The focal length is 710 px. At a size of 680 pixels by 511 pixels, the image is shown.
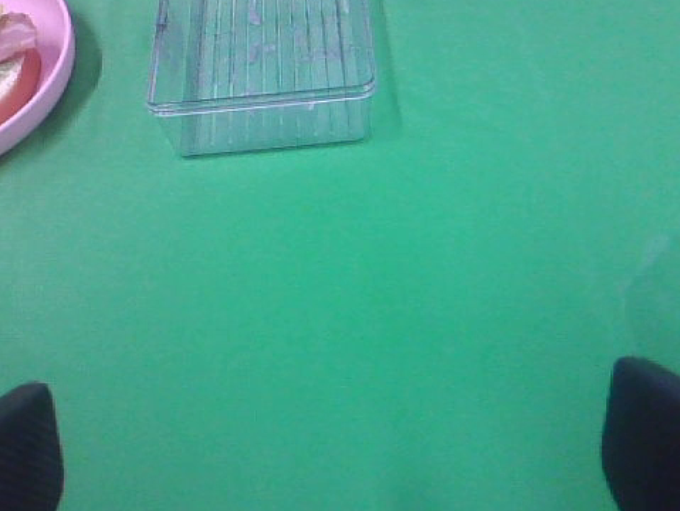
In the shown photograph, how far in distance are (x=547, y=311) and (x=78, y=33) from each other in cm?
37.1

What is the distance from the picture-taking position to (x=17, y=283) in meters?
0.39

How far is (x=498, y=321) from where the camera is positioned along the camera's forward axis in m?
0.36

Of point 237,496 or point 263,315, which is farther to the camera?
point 263,315

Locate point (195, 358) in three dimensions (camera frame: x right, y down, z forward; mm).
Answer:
(-74, 52, 361)

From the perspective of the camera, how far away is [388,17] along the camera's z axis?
490mm

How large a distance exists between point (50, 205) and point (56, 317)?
0.256 feet

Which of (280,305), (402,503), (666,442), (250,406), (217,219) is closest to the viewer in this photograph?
(666,442)

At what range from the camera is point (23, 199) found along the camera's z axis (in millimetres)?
422

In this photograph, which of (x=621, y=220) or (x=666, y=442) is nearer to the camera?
(x=666, y=442)

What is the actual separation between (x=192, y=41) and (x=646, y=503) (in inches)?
17.70

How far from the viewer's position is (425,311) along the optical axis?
36.7 centimetres

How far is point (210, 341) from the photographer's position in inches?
14.39

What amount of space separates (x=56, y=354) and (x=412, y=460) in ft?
0.62

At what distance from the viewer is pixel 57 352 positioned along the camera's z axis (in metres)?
0.37

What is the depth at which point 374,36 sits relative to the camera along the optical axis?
0.48 metres

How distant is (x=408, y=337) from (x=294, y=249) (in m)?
0.08

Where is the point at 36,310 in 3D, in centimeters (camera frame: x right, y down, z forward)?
(-16.4, 2.9, 38.1)

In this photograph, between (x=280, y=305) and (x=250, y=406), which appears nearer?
(x=250, y=406)

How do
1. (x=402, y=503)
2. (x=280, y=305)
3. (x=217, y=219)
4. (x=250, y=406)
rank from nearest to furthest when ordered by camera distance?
1. (x=402, y=503)
2. (x=250, y=406)
3. (x=280, y=305)
4. (x=217, y=219)

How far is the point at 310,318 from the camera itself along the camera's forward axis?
14.54 inches

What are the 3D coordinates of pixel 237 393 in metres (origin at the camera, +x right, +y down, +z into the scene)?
(-0.050, 0.068, 0.349)

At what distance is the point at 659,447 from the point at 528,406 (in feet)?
0.79
